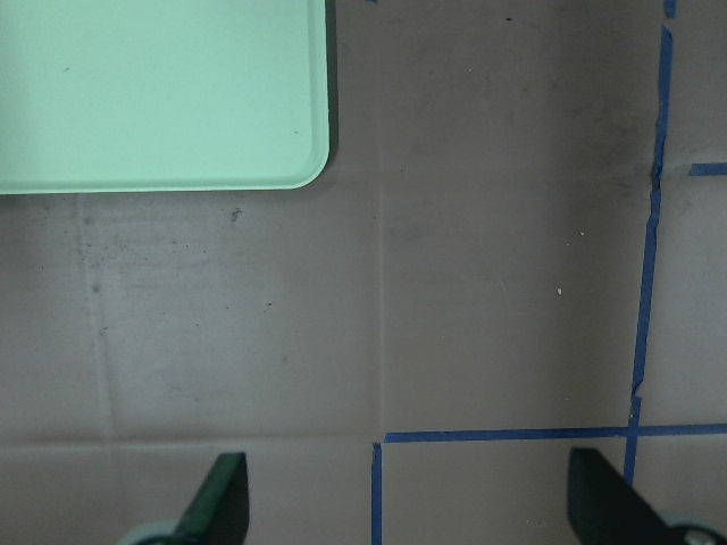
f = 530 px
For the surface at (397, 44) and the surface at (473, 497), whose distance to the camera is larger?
the surface at (473, 497)
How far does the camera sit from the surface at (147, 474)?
about 0.48 m
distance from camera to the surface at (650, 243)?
about 0.45 m
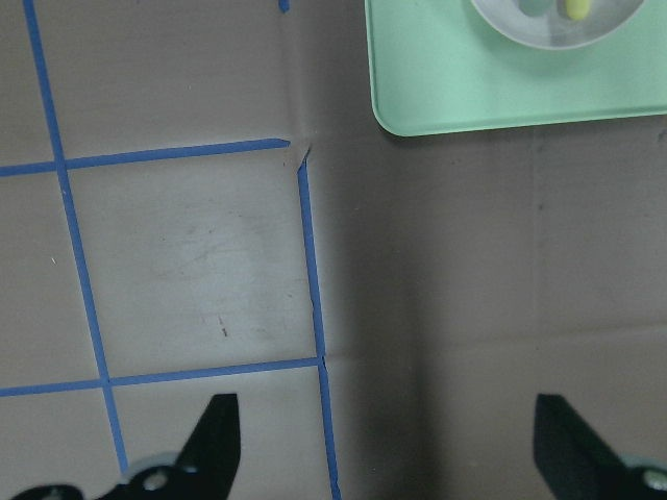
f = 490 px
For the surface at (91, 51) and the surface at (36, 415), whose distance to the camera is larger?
the surface at (36, 415)
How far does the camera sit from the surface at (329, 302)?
about 0.53 m
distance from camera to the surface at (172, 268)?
about 0.52 m
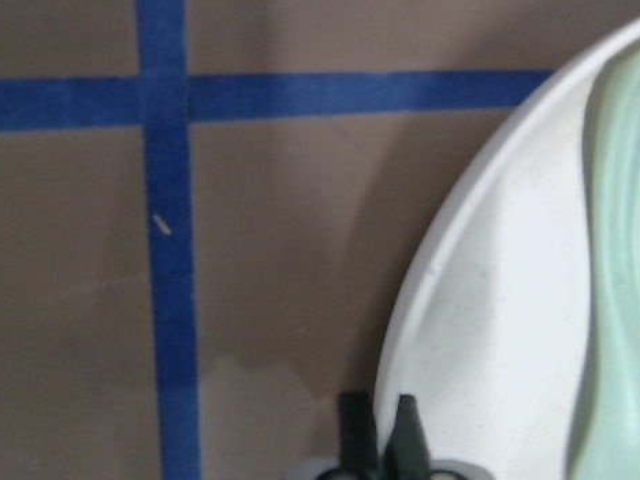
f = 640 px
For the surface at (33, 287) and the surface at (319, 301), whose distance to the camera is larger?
the surface at (319, 301)
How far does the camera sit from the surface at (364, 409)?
about 0.14 m
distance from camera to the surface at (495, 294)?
about 0.18 m
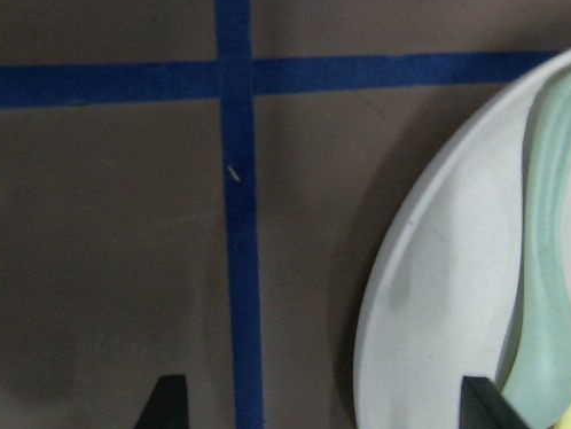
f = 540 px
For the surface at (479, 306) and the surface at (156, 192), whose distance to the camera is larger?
the surface at (479, 306)
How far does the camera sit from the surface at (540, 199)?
about 0.20 m
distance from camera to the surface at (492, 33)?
about 0.19 m
